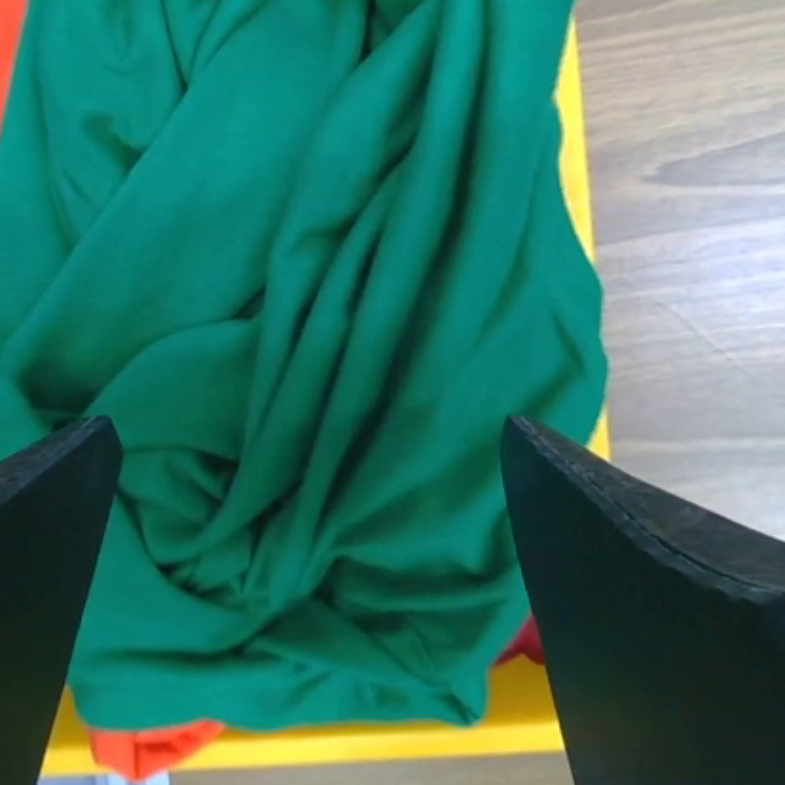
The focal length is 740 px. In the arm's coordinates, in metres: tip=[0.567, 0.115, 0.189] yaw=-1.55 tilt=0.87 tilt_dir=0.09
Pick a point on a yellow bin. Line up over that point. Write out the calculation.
Yellow bin: pixel (518, 727)
Spot straight below the gripper: (326, 412)
Offset right in the picture ≈ 0.060 m
Offset up in the picture ≈ -0.119 m
Picture right, in the arm's axes = (cos(yaw), sin(yaw)) = (cos(-1.55), sin(-1.55)) = (0.021, -1.000)
Picture up, in the arm's axes = (-sin(yaw), cos(yaw)) = (1.000, 0.021)
Move = offset right × picture right + offset up × picture up = 0.060 × (0.021, -1.000) + (-0.119) × (1.000, 0.021) = (-0.118, -0.062) m
Target = tip + move = (0.567, 0.115) + (-0.118, -0.062) = (0.449, 0.053) m
Distance to move = √((-0.118)² + (-0.062)²) = 0.133 m
Lined up already (within 0.02 m)? 0.133 ≥ 0.02, so no
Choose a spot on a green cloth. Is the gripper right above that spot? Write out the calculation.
Green cloth: pixel (275, 239)
Spot straight below the gripper: (326, 412)
Offset right in the picture ≈ -0.011 m
Offset up in the picture ≈ 0.042 m
Picture right, in the arm's axes = (cos(yaw), sin(yaw)) = (cos(-1.55), sin(-1.55)) = (0.021, -1.000)
Picture up, in the arm's axes = (-sin(yaw), cos(yaw)) = (1.000, 0.021)
Move = offset right × picture right + offset up × picture up = -0.011 × (0.021, -1.000) + 0.042 × (1.000, 0.021) = (0.042, 0.012) m
Target = tip + move = (0.567, 0.115) + (0.042, 0.012) = (0.609, 0.127) m
Distance to move = √(0.042² + 0.012²) = 0.044 m
Lined up (within 0.02 m)? 0.044 ≥ 0.02, so no
